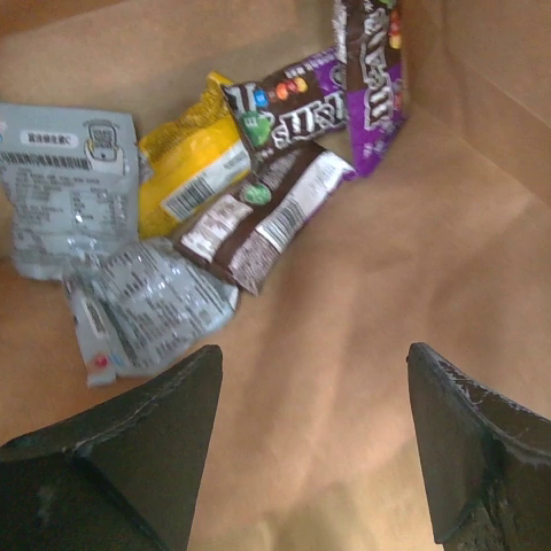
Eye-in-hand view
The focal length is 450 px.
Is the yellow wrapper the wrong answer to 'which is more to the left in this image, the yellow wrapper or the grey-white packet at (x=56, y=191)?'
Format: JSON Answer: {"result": "yes"}
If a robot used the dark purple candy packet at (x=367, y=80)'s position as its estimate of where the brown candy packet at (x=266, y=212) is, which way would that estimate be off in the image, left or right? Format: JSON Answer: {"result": "right"}
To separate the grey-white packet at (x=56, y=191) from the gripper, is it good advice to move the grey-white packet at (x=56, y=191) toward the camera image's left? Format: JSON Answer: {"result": "yes"}
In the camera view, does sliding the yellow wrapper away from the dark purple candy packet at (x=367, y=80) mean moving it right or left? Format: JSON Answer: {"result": "left"}
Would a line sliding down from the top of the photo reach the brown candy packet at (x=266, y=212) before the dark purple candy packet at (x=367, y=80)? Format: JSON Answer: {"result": "no"}
